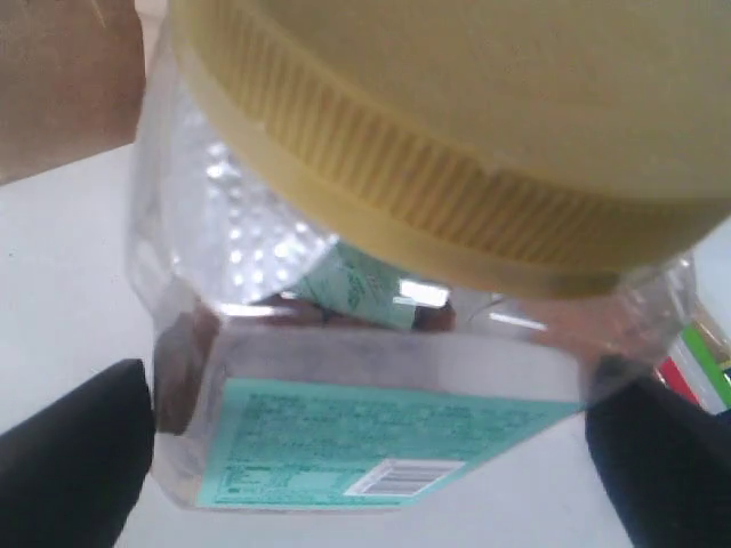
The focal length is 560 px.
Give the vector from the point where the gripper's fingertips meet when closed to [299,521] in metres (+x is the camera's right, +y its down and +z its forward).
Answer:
(-0.022, 0.054, 0.058)

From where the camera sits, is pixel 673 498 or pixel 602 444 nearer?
pixel 673 498

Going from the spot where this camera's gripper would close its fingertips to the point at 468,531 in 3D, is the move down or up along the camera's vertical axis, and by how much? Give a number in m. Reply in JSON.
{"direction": "down", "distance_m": 0.063}

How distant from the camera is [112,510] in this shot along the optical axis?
0.10m

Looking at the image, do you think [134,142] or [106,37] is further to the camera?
[134,142]

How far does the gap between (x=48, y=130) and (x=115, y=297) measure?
0.07 m

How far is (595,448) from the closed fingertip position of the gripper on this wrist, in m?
0.05

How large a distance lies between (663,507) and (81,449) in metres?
0.10

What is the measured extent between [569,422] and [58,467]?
190 millimetres

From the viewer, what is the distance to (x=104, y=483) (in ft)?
0.33

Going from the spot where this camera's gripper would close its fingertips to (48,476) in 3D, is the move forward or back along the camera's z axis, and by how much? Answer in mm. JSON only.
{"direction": "back", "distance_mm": 36}

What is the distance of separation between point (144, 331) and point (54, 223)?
0.183 feet

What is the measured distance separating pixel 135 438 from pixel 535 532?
147 mm

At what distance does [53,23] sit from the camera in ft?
0.60

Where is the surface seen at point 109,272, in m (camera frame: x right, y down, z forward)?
(-0.093, 0.009, 0.206)

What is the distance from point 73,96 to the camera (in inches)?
8.13

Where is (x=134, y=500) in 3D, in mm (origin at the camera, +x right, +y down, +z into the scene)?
(-45, 49, 111)

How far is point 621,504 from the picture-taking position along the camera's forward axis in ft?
0.35

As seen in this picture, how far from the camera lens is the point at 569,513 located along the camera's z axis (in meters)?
0.20

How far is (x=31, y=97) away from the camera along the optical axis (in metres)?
0.20

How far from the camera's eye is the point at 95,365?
187 millimetres

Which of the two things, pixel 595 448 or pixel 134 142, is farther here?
pixel 134 142

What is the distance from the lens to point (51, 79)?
0.20 metres

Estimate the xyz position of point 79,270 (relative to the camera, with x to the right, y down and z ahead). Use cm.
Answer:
(-10.2, 0.8, 20.3)

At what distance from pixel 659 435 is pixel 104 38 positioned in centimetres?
20.4

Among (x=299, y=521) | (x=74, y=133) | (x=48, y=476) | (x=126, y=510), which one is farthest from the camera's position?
(x=74, y=133)

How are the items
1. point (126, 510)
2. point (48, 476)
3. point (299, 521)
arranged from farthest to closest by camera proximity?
point (299, 521), point (126, 510), point (48, 476)
